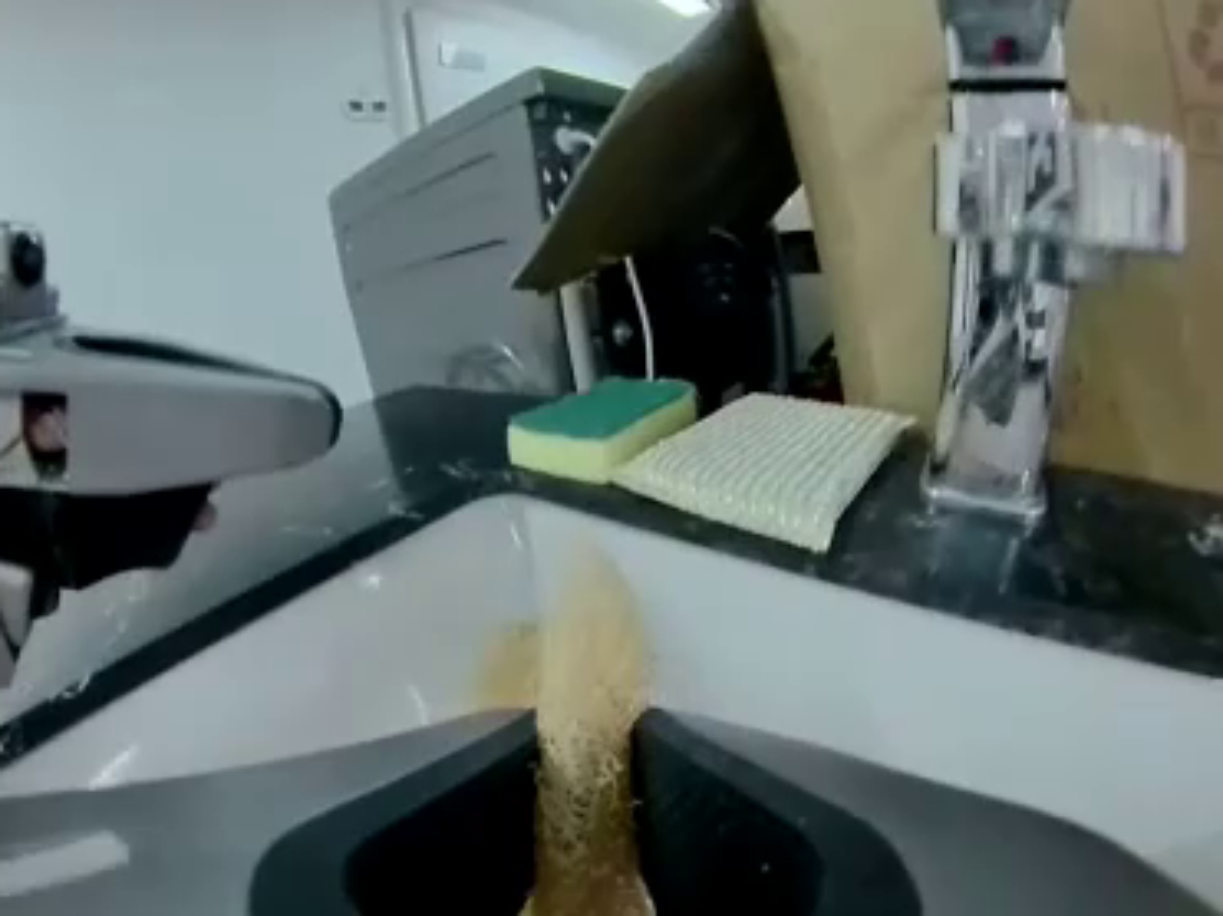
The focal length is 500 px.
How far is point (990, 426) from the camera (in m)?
0.148
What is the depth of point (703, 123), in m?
0.294
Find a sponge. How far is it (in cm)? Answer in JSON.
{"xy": [578, 436], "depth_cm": 22.3}
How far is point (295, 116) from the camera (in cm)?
162.7
